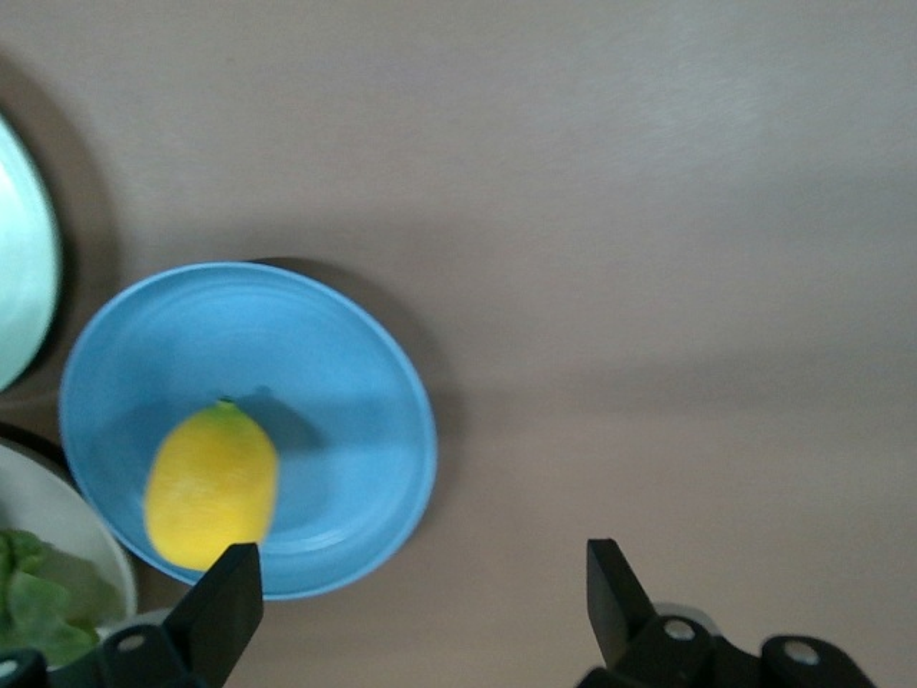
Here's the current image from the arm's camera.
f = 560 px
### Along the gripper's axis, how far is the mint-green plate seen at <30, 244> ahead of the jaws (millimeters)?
115 mm from the fingertips.

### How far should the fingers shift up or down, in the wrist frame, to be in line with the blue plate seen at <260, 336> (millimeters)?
A correction of 50 mm up.

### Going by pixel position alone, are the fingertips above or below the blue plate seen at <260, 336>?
In the picture, the fingertips are below the blue plate seen at <260, 336>.

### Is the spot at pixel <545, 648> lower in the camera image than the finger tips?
Yes.

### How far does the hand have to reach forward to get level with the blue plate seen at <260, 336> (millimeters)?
133 mm in the pointing direction.

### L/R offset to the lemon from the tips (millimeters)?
107 mm left, more or less.

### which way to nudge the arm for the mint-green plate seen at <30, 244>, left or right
Left, that's it.

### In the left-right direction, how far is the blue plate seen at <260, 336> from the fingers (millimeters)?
For the blue plate seen at <260, 336>: 93 mm left.

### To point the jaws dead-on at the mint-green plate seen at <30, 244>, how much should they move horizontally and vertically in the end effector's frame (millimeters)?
To line the gripper up with the mint-green plate seen at <30, 244> in its own frame, it should move 196 mm left and 97 mm up.

